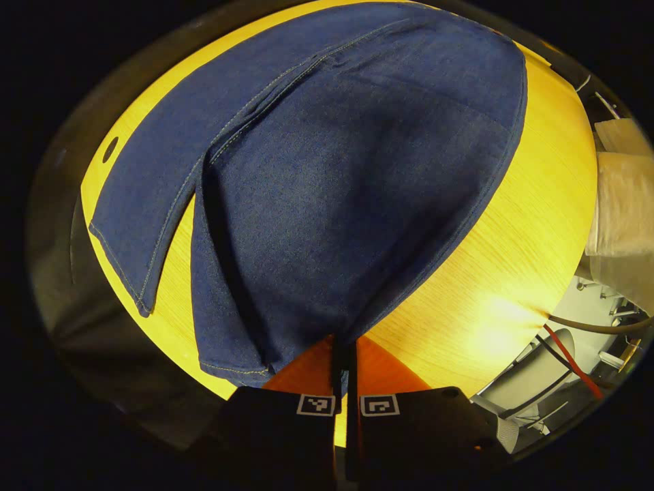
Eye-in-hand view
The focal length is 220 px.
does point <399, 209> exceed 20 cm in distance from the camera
No

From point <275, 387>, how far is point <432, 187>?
The distance is about 13.2 cm.

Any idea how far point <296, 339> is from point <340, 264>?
Looks like 6.3 cm.

